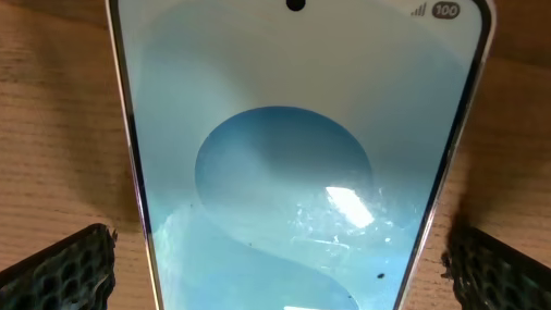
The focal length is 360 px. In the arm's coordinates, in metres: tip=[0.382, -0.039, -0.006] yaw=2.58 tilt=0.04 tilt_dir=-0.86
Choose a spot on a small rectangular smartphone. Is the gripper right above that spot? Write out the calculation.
Small rectangular smartphone: at (301, 66)
Where the gripper would land: (276, 247)
Error right in the picture ≈ 0.004 m
Error up in the picture ≈ 0.051 m
Picture right, in the arm's axes = (cos(yaw), sin(yaw)) = (cos(2.58), sin(2.58)) = (-0.846, 0.533)
Picture up, in the arm's axes = (-sin(yaw), cos(yaw)) = (-0.533, -0.846)
Move = error right × picture right + error up × picture up = 0.004 × (-0.846, 0.533) + 0.051 × (-0.533, -0.846) = (-0.031, -0.041) m
Goal = tip + move = (0.382, -0.039) + (-0.031, -0.041) = (0.351, -0.080) m
Distance to move = √((-0.031)² + (-0.041)²) = 0.051 m
Lined up (within 0.02 m)? 0.051 ≥ 0.02, so no
